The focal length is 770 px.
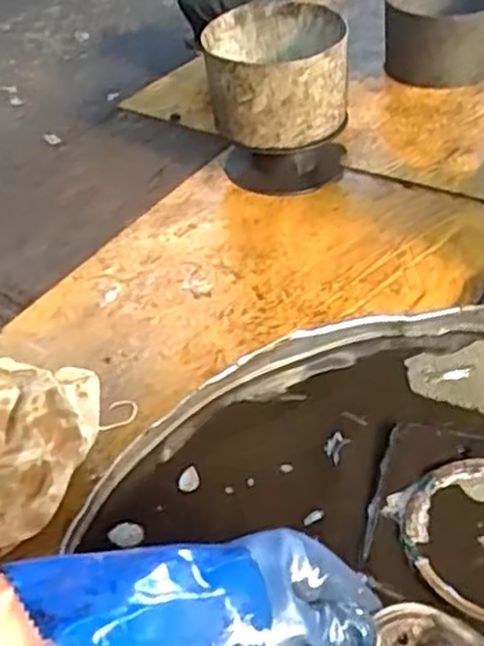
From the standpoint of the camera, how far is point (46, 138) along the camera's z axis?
174.6 centimetres

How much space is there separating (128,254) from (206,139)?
1.421ft

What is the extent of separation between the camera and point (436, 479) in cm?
55.3

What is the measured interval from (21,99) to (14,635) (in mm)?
1768

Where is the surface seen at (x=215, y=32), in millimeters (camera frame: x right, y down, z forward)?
(-55, -599, 1569)

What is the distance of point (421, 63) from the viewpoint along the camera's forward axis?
184.9cm

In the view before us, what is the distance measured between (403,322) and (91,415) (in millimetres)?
526

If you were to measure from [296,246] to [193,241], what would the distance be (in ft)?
0.644

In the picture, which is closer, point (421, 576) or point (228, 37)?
point (421, 576)

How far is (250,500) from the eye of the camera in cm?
56.5

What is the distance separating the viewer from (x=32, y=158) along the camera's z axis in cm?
169.9

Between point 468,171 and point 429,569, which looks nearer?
point 429,569

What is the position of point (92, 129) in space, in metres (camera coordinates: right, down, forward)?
(-0.352, -0.456, 1.807)

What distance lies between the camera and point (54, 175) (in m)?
1.620

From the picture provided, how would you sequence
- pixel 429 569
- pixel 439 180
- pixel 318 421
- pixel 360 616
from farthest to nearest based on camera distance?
pixel 439 180
pixel 318 421
pixel 429 569
pixel 360 616

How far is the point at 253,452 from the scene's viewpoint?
0.584 m

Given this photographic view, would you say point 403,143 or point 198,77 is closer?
point 403,143

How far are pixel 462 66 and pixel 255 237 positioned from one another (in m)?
0.782

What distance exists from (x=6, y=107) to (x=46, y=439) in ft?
3.812

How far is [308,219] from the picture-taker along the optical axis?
4.948 feet

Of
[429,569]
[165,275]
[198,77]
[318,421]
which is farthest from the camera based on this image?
[198,77]

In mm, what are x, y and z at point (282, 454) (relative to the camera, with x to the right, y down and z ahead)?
(30, 98, 581)

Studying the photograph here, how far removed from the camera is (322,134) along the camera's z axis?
1524 millimetres
